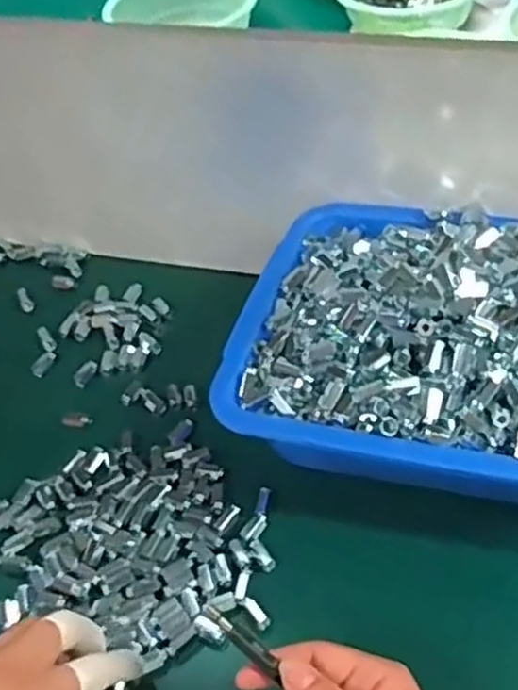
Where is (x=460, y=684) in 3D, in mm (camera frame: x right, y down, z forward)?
(131, 222, 451)

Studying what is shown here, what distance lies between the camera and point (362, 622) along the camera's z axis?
49.1 centimetres

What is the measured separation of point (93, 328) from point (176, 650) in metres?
0.321

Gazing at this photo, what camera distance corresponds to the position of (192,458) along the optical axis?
582mm

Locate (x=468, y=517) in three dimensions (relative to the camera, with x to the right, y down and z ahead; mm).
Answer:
(153, 128, 518)

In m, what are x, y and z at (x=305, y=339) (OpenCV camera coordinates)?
(0.033, -0.001, 0.496)

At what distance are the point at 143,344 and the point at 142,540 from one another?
0.199m

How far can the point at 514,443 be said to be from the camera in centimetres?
42.5

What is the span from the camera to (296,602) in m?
0.497

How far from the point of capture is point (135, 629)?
1.608ft

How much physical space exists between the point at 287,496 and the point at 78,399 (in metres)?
0.210

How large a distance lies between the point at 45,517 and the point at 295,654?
0.256 metres

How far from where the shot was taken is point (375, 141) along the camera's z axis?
0.584m

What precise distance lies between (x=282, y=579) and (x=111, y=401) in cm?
22.3

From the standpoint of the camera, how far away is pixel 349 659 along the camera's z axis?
38.4 cm

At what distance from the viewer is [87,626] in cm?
45.6

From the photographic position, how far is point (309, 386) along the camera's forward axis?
1.583 feet
